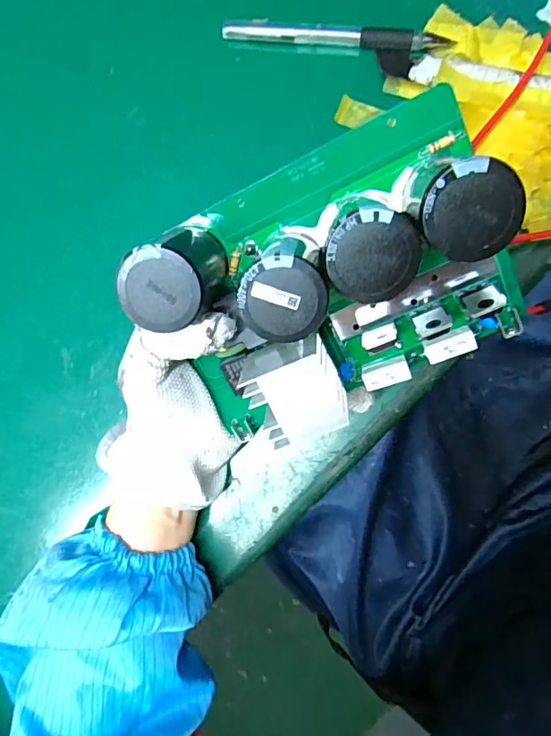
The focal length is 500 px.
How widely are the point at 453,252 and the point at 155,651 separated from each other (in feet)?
0.810

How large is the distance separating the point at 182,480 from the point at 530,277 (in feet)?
0.771

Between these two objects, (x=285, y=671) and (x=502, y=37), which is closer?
(x=502, y=37)

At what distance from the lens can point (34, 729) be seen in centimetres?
26.6

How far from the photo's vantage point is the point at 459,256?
0.174 m

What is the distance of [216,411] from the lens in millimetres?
262

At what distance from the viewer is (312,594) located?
41.1 cm

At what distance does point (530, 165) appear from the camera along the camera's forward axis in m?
0.277

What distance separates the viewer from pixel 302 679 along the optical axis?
1075 mm

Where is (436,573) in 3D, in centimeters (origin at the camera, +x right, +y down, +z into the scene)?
(12.8, 16.3, 39.8)

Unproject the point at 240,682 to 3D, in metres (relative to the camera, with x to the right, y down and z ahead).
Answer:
(-0.077, 0.684, 1.094)

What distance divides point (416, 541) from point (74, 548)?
0.264m

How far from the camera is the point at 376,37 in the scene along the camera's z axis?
28.9cm

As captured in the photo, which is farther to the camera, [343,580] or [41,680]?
[343,580]

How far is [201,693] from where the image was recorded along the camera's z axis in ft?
1.008

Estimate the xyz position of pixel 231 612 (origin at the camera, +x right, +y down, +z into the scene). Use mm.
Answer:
(-98, 541, 1112)

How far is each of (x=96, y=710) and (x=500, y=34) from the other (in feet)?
1.427

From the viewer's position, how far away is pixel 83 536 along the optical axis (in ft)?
0.950

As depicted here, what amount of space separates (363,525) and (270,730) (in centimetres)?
98.1

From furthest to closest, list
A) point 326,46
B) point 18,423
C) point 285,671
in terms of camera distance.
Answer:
point 285,671 > point 18,423 > point 326,46

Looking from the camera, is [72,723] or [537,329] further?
[537,329]

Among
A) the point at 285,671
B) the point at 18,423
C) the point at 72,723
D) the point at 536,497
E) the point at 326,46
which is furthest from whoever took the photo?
the point at 285,671

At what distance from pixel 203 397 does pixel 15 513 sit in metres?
0.176
